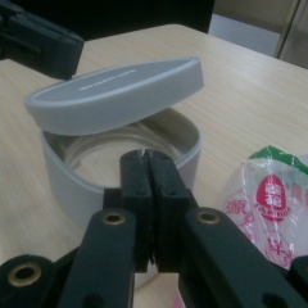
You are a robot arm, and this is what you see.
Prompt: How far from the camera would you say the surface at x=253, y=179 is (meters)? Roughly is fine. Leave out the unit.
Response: 0.18

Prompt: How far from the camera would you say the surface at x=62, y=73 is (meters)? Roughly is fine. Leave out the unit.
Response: 0.16

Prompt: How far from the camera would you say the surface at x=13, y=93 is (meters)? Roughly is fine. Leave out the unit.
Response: 0.36

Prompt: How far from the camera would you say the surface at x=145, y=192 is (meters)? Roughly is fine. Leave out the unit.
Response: 0.08

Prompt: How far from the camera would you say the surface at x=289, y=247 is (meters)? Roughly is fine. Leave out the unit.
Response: 0.16

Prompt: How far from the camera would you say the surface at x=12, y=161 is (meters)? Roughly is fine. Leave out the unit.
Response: 0.26

